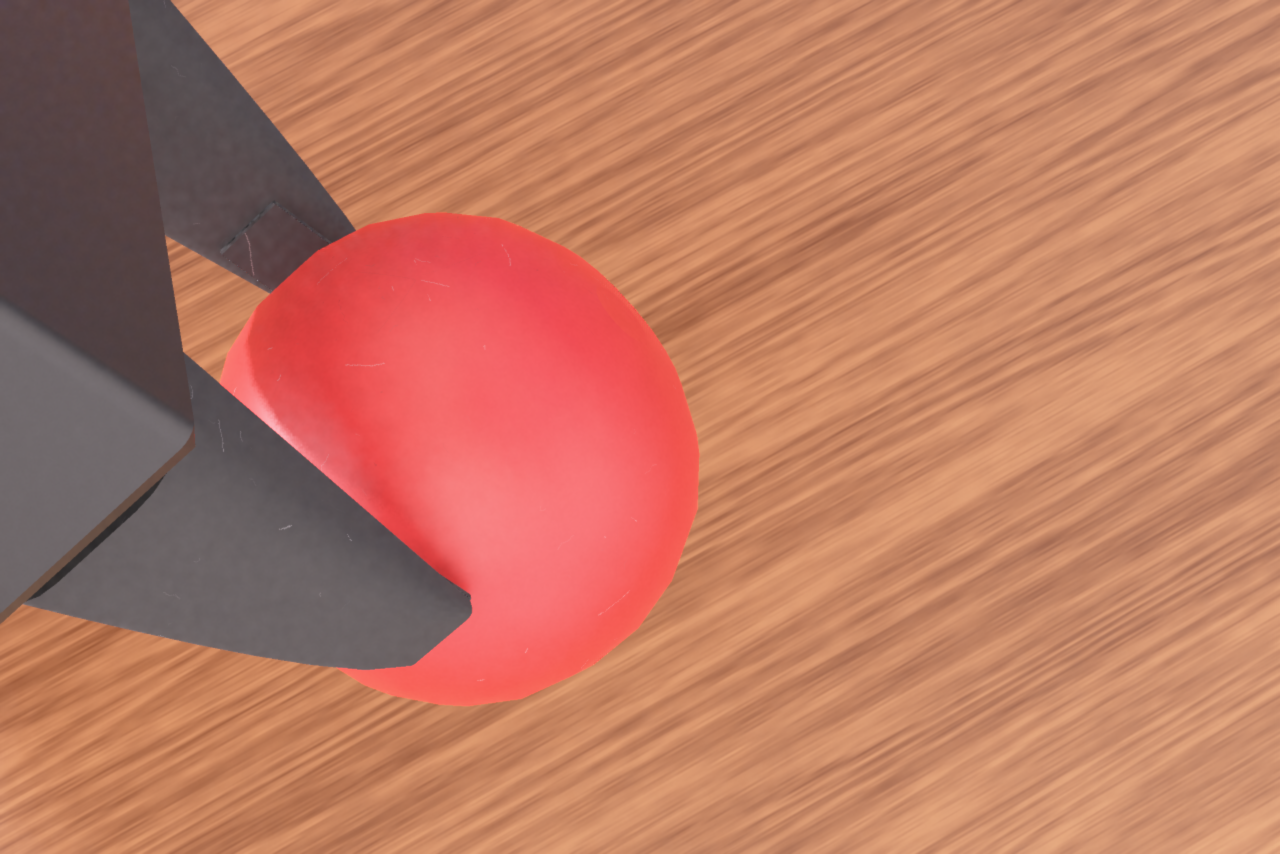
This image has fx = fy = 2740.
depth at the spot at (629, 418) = 39.0 cm.
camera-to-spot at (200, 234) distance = 42.5 cm.
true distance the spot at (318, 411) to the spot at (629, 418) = 4.4 cm.
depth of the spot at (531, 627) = 38.8 cm.
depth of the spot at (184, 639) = 34.5 cm.
